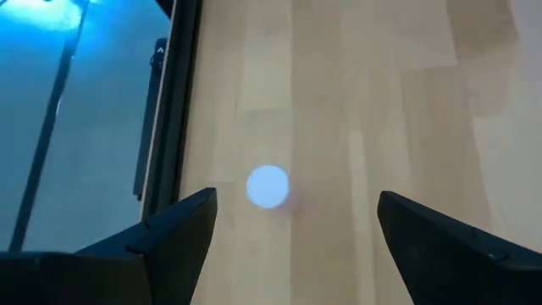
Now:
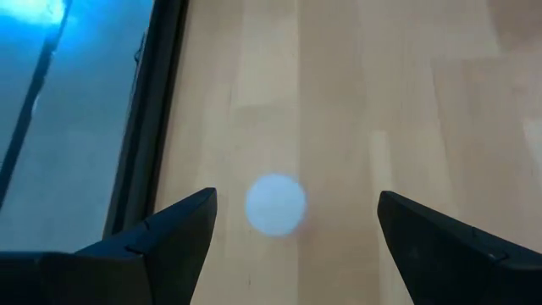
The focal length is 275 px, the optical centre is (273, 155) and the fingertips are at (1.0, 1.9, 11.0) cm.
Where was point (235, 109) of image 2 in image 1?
[240, 112]
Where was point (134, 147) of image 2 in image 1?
[162, 145]
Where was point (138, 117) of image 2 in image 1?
[164, 119]
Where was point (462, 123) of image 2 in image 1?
[423, 124]
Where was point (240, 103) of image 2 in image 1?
[244, 106]
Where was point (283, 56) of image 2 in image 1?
[279, 66]
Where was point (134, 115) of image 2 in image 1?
[160, 118]
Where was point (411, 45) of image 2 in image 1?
[383, 56]
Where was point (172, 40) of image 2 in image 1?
[188, 52]
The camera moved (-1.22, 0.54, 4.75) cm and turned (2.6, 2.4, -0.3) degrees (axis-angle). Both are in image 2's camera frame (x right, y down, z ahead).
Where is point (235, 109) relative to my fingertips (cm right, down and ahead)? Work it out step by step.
In image 1: (240, 112)
Lens distortion: small
Without the rotation = (240, 112) rotated by (-2.6, -2.4, 0.3) degrees = (229, 124)
Shift in y = 124 - 109 = 15 px
Pixels from centre = 124 - 155 = -31 px
Depth = (focal length * move down - pixels from centre * move ahead) / shift = (275 * 0.54 - (-31) * 4.75) / 15 = (148.5 - (-147.25)) / 15 = 295.75 / 15 = 19.7 cm
Right of the camera = (x - centre x) * depth / focal length = (235 - 273) * 19.7 / 275 = -2.7 cm
Down from the camera = (y - centre y) * depth / focal length = (109 - 155) * 19.7 / 275 = -3.3 cm
Offset = (right, down, depth) - fingertips = (-2.7, -3.3, 19.7) - (1.0, 1.9, 11.0) = (-3.7, -5.2, 8.7) cm
Between the fingers? no
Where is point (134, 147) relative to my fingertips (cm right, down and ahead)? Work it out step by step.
In image 1: (162, 145)
Lens distortion: small
Without the rotation = (162, 145) rotated by (-2.6, -2.4, 0.3) degrees = (148, 157)
Shift in x = 148 - 134 = 14 px
Pixels from centre = 148 - 273 = -125 px
Depth = (focal length * move right - pixels from centre * move ahead) / shift = (275 * (-1.22) - (-125) * 4.75) / 14 = (-335.5 - (-593.75)) / 14 = 258.25 / 14 = 18.4 cm
Right of the camera = (x - centre x) * depth / focal length = (134 - 273) * 18.4 / 275 = -9.3 cm
Down from the camera = (y - centre y) * depth / focal length = (147 - 155) * 18.4 / 275 = -0.5 cm
Offset = (right, down, depth) - fingertips = (-9.3, -0.5, 18.4) - (1.0, 1.9, 11.0) = (-10.3, -2.4, 7.4) cm
Between the fingers? no
